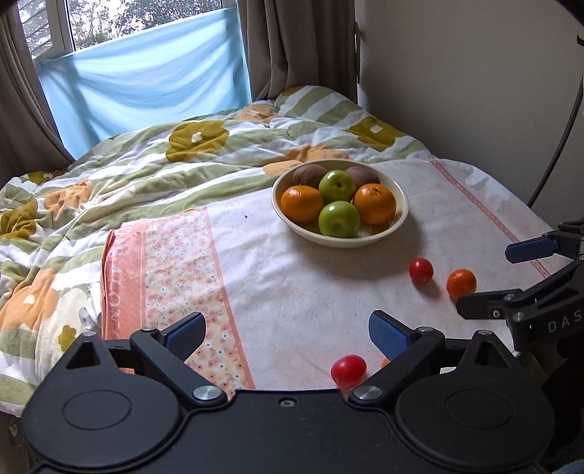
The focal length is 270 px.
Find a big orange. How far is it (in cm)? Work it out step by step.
Position in the image: (301, 203)
Endpoints: (292, 221), (310, 186)
Apparent size = √((310 − 292)² + (221 − 186)²) = 39 px
True size ≈ 5.5 cm
Depth = focal length × true size ÷ apparent size = 270 × 5.5 ÷ 39 = 38.1 cm
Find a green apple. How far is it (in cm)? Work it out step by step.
Position in the image: (339, 219)
Endpoints: (318, 219), (359, 219)
Apparent size = 359 − 318 = 41 px
True size ≈ 5.2 cm
Depth = focal length × true size ÷ apparent size = 270 × 5.2 ÷ 41 = 34.2 cm
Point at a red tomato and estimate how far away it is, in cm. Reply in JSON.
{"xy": [349, 369], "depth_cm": 22.9}
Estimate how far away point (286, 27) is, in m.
0.934
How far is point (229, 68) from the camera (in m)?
1.256
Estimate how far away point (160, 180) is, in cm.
80.3
